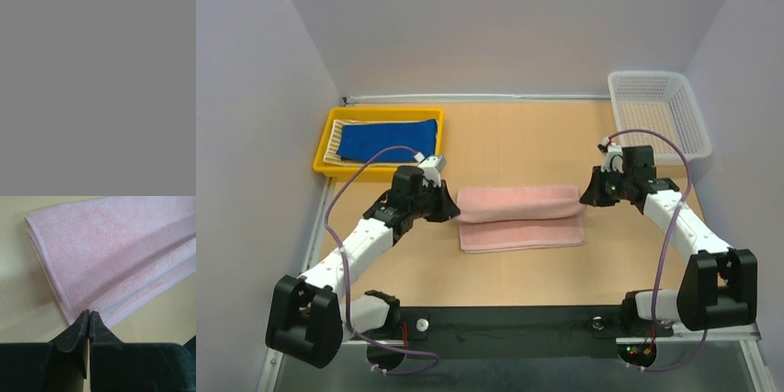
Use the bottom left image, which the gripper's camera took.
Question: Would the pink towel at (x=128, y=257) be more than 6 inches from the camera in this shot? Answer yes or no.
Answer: yes

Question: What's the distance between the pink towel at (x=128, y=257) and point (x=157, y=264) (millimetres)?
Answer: 66 millimetres

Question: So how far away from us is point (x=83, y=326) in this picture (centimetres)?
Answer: 10.2 centimetres

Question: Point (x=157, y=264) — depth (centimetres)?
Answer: 20.6 centimetres

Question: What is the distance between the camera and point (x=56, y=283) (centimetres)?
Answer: 21.1 centimetres

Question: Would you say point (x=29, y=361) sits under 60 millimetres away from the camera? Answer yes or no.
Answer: yes

